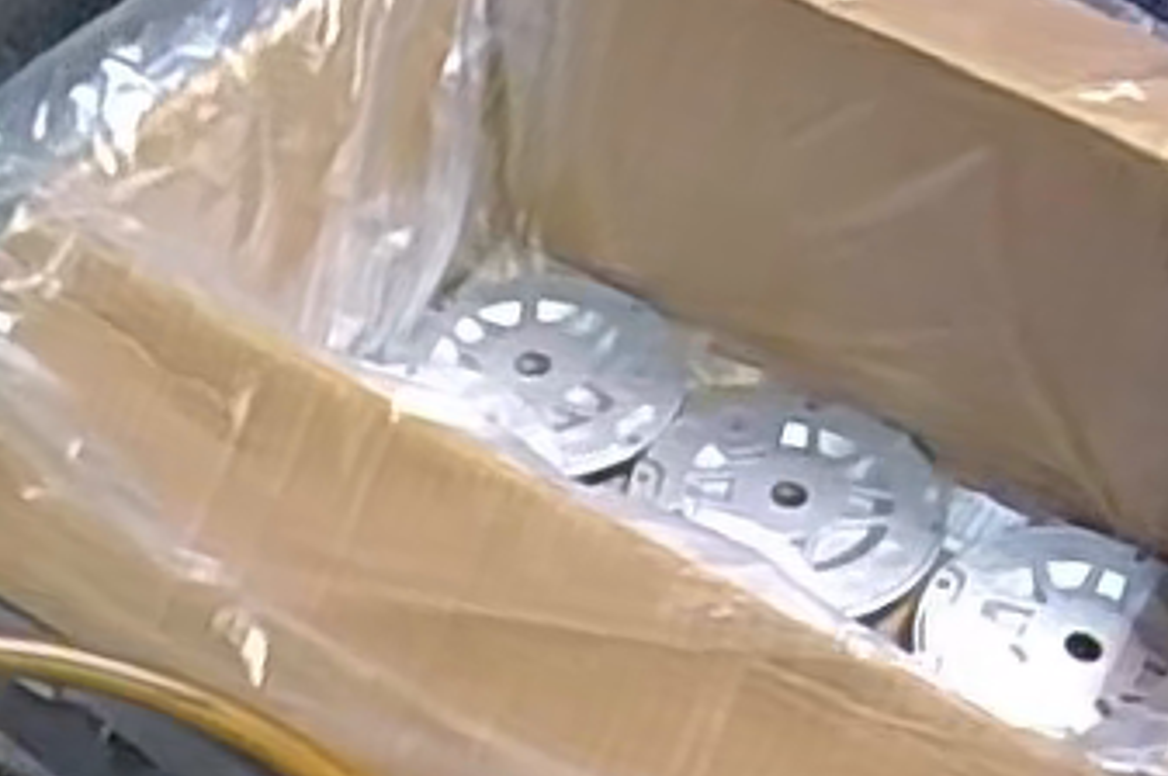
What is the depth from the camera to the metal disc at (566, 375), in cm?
91.1
